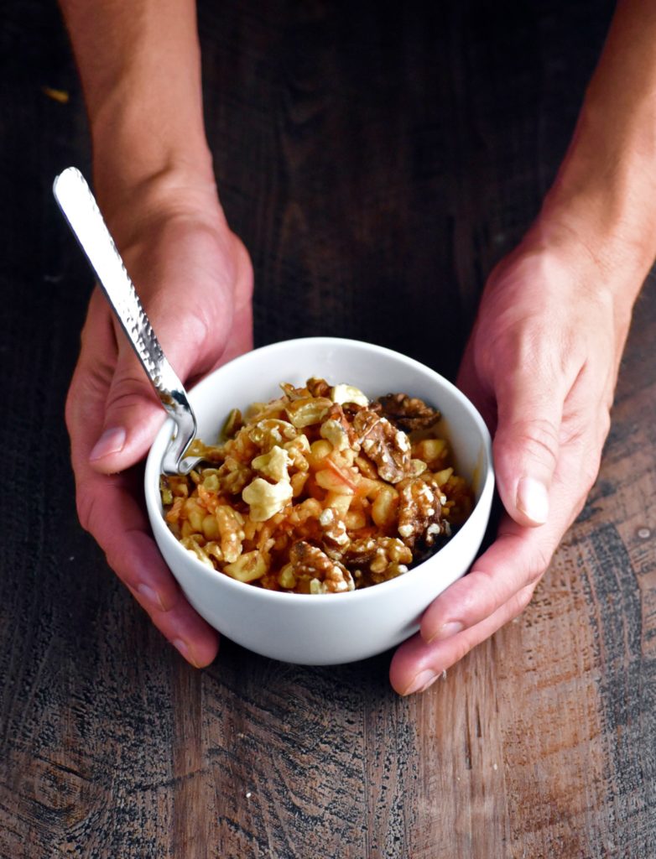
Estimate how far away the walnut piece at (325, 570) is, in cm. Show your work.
Endpoints: (292, 572), (349, 572)
Real size ≈ 2.1 cm
Size in pixels = 349 − 292 = 57 px
Focal length ≈ 1610 px
Depth = focal length × real size ÷ size in pixels = 1610 × 2.1 ÷ 57 = 59.3 cm
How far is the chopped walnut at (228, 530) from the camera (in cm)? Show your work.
Endpoints: (224, 504), (234, 562)
Real size ≈ 2.2 cm
Size in pixels = √((234 − 224)² + (562 − 504)²) = 59 px
Depth = focal length × real size ÷ size in pixels = 1610 × 2.2 ÷ 59 = 60.0 cm
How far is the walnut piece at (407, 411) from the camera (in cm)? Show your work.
Endpoints: (381, 397), (429, 429)
Real size ≈ 2.3 cm
Size in pixels = √((429 − 381)² + (429 − 397)²) = 58 px
Depth = focal length × real size ÷ size in pixels = 1610 × 2.3 ÷ 58 = 63.8 cm
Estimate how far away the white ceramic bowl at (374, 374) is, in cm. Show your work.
Endpoints: (144, 497), (493, 497)
Real size ≈ 13.2 cm
Size in pixels = 493 − 144 = 349 px
Depth = focal length × real size ÷ size in pixels = 1610 × 13.2 ÷ 349 = 60.9 cm
